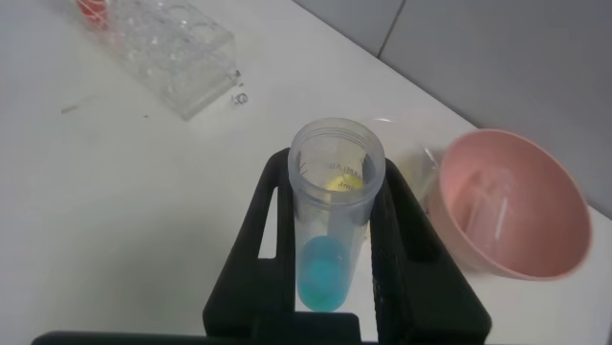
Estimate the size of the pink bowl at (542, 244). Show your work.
True span ≈ 14.7 cm
Edge pixels: (438, 180), (590, 236)
Span in pixels = √((590 − 438)² + (236 − 180)²) = 162 px
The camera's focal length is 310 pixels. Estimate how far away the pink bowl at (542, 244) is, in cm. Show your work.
Depth = focal length × true span ÷ span in pixels = 310 × 14.7 ÷ 162 = 28.1 cm
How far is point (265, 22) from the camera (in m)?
0.451
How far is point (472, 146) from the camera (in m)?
0.333
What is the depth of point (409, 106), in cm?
41.6
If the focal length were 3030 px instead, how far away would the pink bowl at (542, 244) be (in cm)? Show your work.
Depth = focal length × true span ÷ span in pixels = 3030 × 14.7 ÷ 162 = 274.9 cm
